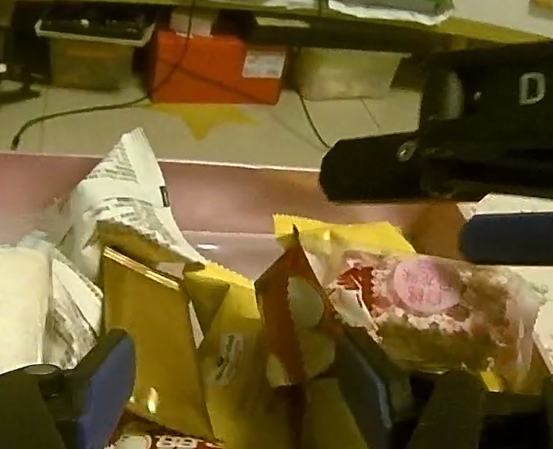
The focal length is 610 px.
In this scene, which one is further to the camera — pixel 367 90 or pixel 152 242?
pixel 367 90

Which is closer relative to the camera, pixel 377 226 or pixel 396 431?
pixel 396 431

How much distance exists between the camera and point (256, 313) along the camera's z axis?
219 millimetres

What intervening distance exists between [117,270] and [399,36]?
0.942 metres

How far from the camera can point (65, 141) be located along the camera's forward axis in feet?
2.874

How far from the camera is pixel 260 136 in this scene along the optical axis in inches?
38.69

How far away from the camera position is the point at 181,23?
0.937 metres

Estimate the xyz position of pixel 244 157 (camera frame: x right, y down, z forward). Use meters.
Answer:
(-0.049, -0.103, 0.935)

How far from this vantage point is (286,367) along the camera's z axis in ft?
0.593

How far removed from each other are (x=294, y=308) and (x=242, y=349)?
3.7 cm

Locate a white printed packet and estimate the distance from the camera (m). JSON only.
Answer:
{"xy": [131, 204], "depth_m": 0.245}

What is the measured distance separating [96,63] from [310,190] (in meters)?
0.746

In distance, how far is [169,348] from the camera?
0.621 feet

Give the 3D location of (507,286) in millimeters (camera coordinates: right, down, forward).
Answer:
(91, 25, 227)

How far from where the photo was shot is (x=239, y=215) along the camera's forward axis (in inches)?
12.46

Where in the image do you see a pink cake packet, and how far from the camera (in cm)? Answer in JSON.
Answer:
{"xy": [425, 306], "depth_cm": 22.0}

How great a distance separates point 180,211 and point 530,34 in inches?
39.89

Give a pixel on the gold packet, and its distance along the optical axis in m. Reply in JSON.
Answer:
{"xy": [156, 351], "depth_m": 0.186}

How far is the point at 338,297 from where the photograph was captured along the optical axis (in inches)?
8.41

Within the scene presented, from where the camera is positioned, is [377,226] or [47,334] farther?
[377,226]
